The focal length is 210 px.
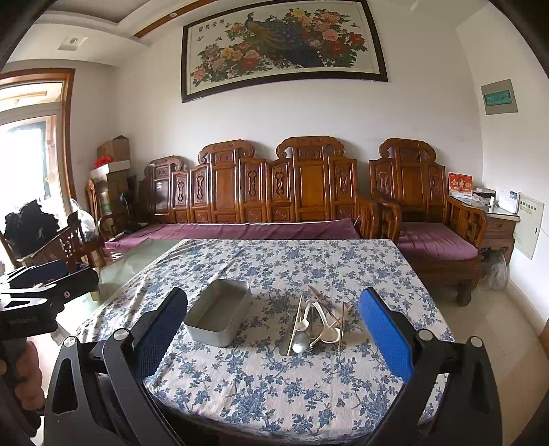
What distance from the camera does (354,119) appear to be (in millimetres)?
1381

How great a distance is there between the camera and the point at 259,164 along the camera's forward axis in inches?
63.29

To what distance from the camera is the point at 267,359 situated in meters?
0.39

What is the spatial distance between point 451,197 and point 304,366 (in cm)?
170.5

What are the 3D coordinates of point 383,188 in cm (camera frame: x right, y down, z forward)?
(83.3, -32.7, 142.2)

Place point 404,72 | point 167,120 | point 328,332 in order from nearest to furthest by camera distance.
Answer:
point 328,332 → point 404,72 → point 167,120

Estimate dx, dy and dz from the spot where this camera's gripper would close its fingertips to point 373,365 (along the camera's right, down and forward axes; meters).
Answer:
(0.204, 0.237, 0.203)

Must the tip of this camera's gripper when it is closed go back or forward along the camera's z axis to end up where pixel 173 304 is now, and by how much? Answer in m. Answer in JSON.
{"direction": "back", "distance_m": 0.037}

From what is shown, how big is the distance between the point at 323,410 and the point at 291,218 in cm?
140.4

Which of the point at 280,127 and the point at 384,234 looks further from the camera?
the point at 280,127

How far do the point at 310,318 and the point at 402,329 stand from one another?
471 millimetres

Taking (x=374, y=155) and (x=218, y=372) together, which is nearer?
(x=218, y=372)

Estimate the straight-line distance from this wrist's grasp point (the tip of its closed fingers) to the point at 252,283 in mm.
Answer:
566

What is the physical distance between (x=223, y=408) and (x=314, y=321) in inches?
11.96

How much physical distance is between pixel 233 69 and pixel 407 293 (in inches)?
76.87

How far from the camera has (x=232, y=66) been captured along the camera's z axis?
4.535 feet

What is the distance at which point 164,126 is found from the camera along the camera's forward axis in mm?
1704

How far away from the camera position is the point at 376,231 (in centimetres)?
96.7

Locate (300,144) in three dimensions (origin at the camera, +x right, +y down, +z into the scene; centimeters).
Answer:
(20.7, -66.4, 150.1)

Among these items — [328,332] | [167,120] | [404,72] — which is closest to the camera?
[328,332]

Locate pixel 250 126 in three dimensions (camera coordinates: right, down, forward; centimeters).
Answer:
(-18.1, -86.1, 157.2)

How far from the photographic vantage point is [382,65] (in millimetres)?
1135

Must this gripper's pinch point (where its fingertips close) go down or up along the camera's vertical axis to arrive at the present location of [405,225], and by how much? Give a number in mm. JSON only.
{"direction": "up", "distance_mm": 80}

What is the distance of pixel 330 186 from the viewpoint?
1505 millimetres

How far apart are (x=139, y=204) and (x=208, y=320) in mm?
1941

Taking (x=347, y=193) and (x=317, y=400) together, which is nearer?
(x=317, y=400)

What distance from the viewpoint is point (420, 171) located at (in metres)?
1.31
